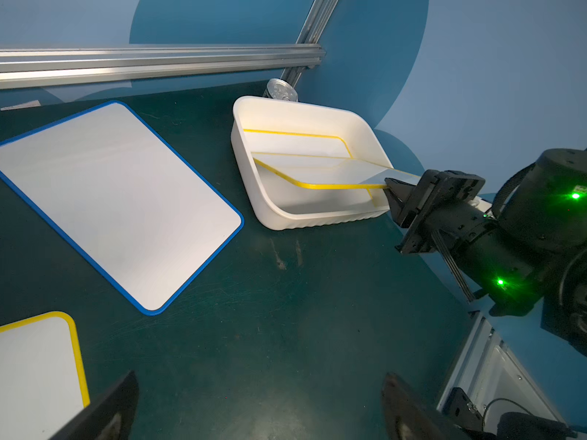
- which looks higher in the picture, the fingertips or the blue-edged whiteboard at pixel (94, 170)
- In the picture, the blue-edged whiteboard at pixel (94, 170) appears higher than the fingertips.
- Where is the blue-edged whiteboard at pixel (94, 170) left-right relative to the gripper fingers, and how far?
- From here, 9.2 inches to the left.
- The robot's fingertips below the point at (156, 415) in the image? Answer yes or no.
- No.
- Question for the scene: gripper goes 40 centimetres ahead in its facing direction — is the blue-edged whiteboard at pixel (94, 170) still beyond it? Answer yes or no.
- No
